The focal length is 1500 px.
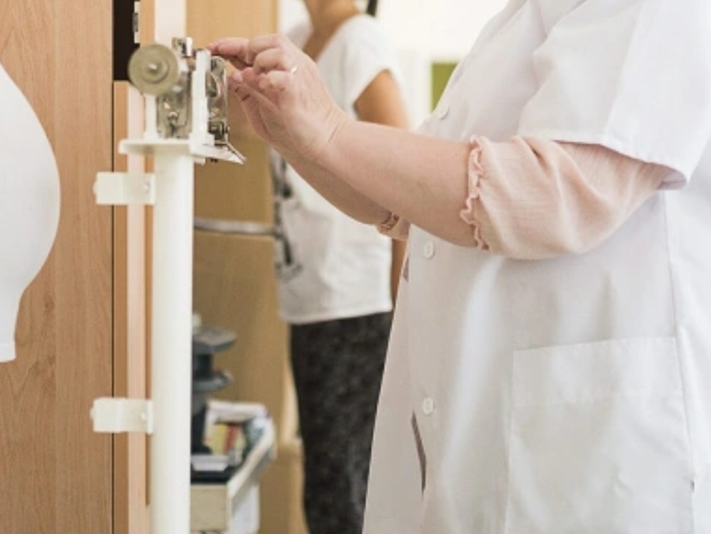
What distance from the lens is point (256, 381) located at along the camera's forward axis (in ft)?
14.1

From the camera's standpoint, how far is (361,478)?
10.7 feet

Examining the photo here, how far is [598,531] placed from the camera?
1.35 meters

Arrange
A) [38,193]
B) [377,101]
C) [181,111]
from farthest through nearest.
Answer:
[377,101] → [38,193] → [181,111]

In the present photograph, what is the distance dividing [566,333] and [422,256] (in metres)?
0.19

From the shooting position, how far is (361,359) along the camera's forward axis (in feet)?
10.3

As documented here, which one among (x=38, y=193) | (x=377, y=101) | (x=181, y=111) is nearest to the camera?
(x=181, y=111)

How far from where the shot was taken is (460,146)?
1.34 m

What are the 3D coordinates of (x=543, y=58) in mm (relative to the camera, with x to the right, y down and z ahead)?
(173, -191, 1369)

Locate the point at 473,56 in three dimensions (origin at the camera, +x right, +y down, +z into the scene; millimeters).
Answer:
(121, -216, 1533)

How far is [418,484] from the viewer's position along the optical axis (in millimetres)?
1506

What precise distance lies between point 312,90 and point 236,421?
2.04 metres

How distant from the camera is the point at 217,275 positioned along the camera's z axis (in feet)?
13.8

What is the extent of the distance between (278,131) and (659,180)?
0.39 meters

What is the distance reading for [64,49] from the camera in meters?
2.23

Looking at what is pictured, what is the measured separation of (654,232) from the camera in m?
1.37

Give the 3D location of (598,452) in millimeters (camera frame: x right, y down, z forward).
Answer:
(215, 164, 1359)

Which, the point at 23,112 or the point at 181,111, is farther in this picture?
the point at 23,112

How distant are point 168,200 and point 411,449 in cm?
37

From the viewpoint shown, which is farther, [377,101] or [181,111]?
[377,101]

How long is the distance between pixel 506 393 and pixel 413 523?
0.20m

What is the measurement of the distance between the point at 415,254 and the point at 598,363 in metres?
0.25
